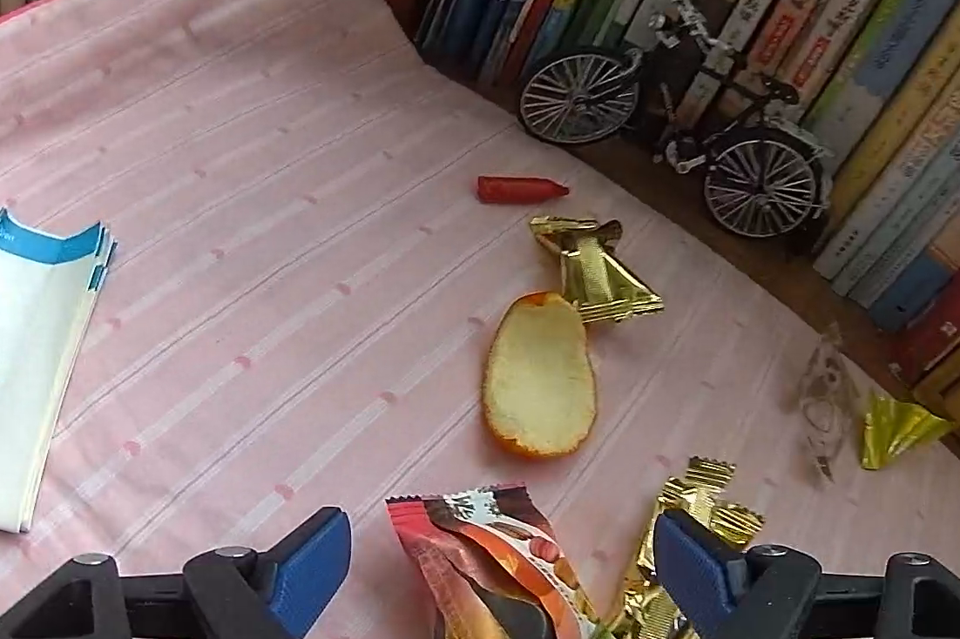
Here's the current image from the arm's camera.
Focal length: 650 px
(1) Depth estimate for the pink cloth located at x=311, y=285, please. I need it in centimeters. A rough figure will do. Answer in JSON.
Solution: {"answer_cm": 24}
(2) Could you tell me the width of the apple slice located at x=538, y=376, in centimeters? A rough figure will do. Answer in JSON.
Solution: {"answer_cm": 4}
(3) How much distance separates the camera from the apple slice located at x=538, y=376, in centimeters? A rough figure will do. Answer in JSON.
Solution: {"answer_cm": 23}
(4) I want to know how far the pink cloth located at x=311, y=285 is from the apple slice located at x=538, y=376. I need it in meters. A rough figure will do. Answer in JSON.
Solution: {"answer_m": 0.09}
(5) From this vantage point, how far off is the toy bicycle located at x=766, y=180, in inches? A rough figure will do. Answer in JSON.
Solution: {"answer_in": 13}
